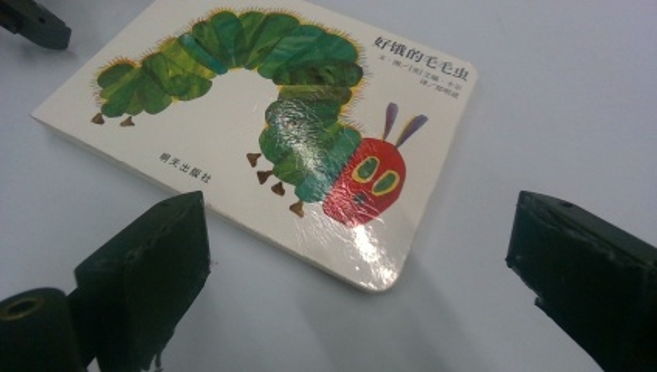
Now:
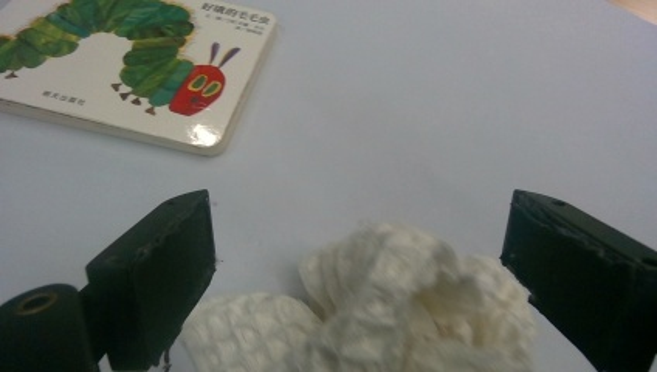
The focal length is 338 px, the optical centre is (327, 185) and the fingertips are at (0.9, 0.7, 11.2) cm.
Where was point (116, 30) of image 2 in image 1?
[261, 67]
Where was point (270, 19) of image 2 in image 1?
[469, 73]
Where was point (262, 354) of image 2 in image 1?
out of view
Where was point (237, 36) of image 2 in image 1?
[423, 96]
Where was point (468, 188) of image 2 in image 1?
out of view
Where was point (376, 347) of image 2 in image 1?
out of view
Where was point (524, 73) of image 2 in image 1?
out of view
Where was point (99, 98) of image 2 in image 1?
[230, 175]
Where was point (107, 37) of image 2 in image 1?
[248, 77]
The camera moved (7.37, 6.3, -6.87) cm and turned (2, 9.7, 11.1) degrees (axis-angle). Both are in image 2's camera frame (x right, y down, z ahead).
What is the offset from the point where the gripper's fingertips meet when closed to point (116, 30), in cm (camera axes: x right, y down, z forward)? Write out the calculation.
In image 1: (261, 67)
Lens distortion: small
Corrected for the turn = (261, 67) rotated by (-2, -9.7, -11.1) degrees = (179, 95)
Disparity in y = 95 − 30 = 65 px
Pixels from centre = 95 − 185 = -90 px
Depth = (focal length × move down − pixels from centre × move ahead) / disparity = (338 × 6.3 − (-90) × (-6.87)) / 65 = (2129.4 − 618.3) / 65 = 1511.1 / 65 = 23.2 cm
Right of the camera ≈ -14.6 cm
Down from the camera ≈ -10.8 cm
Offset = (right, down, depth) − fingertips = (-14.6, -10.8, 23.2) − (0.9, 0.7, 11.2) = (-15.5, -11.5, 12.0) cm
Would the fingertips close on that exact spot? no
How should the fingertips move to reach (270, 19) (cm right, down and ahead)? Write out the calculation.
In image 1: (469, 73)
Lens distortion: small
Corrected for the turn = (469, 73) rotated by (-2, -9.7, -11.1) degrees = (384, 73)
Disparity in x = 384 − 270 = 114 px
Pixels from centre = 384 − 327 = 57 px
Depth = (focal length × move right − pixels from centre × move ahead) / disparity = (338 × 7.37 − 57 × (-6.87)) / 114 = (2491.06 − (-391.59)) / 114 = 2882.65 / 114 = 25.3 cm
Right of the camera = (x − centre x) × depth / focal length = (270 − 327) × 25.3 / 338 = -4.3 cm
Down from the camera = (y − centre y) × depth / focal length = (19 − 185) × 25.3 / 338 = -12.4 cm
Offset = (right, down, depth) − fingertips = (-4.3, -12.4, 25.3) − (0.9, 0.7, 11.2) = (-5.2, -13.1, 14.1) cm
Would the fingertips close on that exact spot? no
